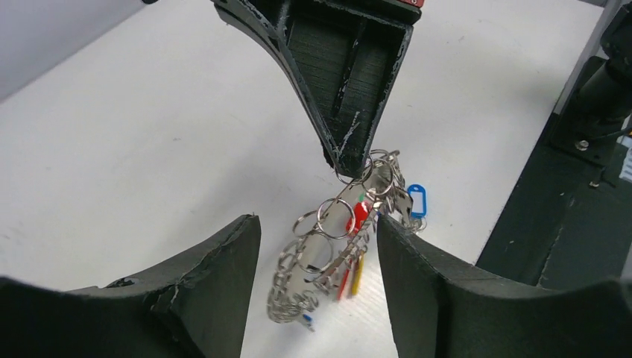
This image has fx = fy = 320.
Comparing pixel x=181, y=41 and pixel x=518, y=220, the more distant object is pixel x=181, y=41.
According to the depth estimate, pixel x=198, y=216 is 38.7 cm from the camera.
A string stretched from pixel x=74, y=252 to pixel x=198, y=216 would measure 14.7 cm.
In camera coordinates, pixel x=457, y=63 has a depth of 48.3 cm.
